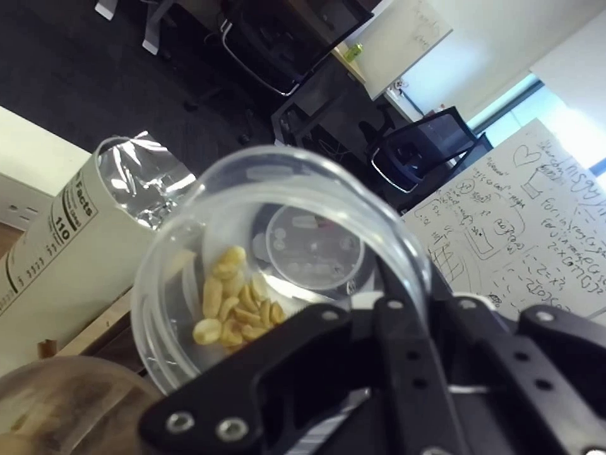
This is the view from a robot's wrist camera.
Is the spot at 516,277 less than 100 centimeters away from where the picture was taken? No.
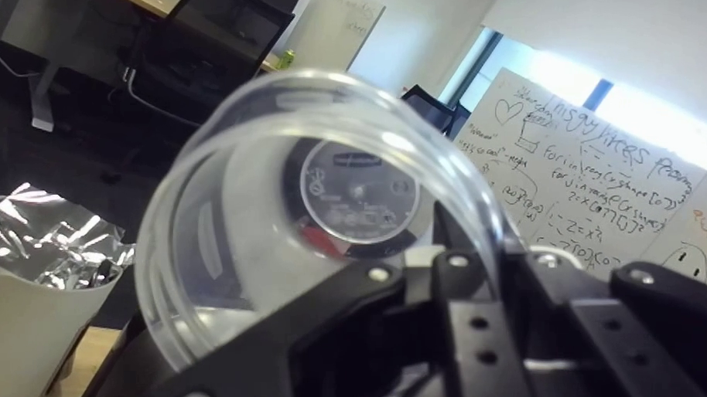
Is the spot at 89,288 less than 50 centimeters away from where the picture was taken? Yes.
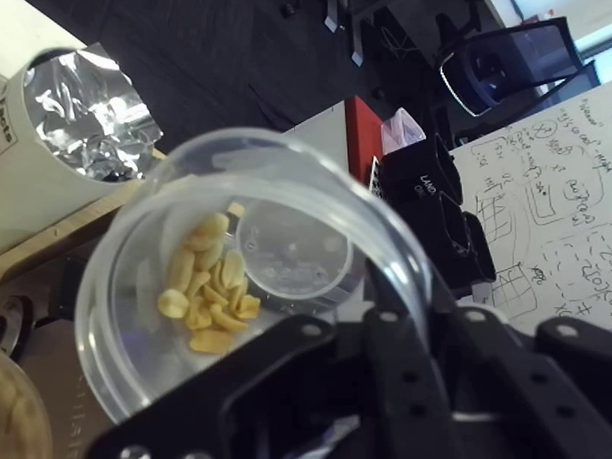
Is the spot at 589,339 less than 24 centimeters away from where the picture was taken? Yes.
